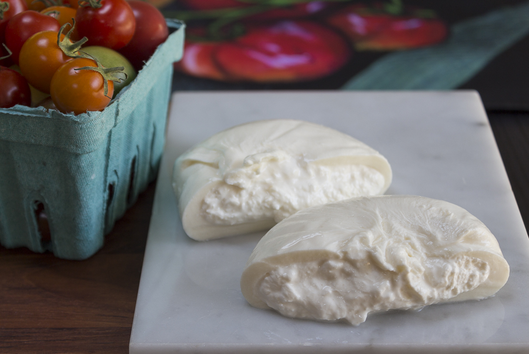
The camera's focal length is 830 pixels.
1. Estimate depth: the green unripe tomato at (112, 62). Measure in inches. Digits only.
14.4
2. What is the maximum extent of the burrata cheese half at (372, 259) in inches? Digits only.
4.1
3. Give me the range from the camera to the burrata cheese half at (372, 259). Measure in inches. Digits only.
12.9
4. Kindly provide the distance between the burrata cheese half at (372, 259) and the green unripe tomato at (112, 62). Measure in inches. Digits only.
5.6
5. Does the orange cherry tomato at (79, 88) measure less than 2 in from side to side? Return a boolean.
True
